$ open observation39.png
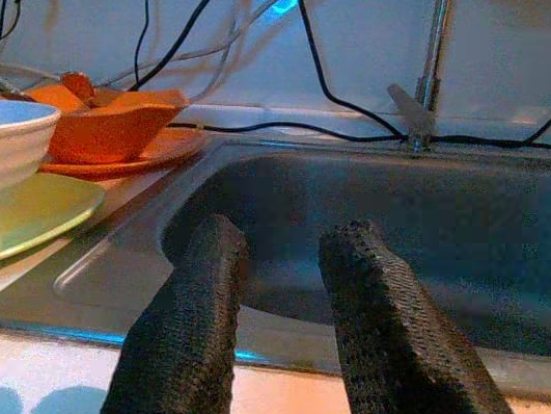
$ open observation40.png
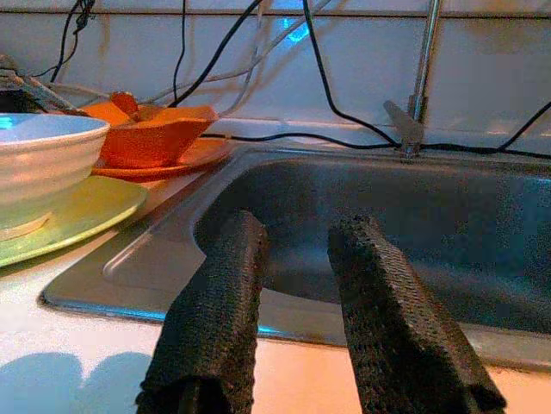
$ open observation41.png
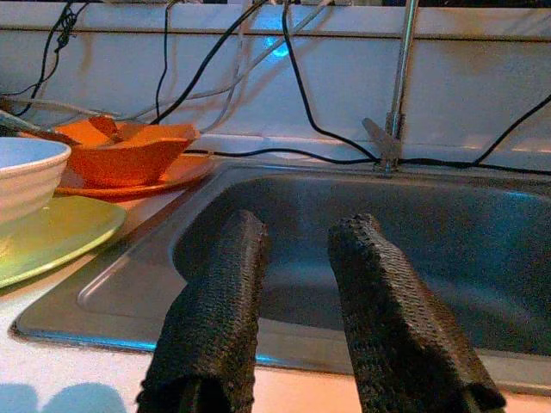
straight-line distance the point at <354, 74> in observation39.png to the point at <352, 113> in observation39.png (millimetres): 46
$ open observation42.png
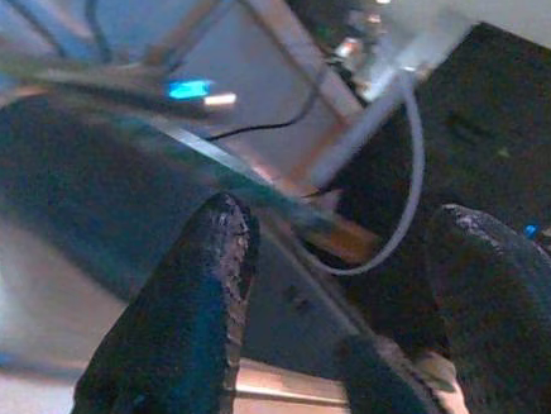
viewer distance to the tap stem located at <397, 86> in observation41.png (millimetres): 462
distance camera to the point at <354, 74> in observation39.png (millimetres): 507
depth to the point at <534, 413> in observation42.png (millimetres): 60
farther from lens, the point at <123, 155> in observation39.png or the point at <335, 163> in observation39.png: point at <335, 163> in observation39.png
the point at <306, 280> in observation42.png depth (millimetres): 633
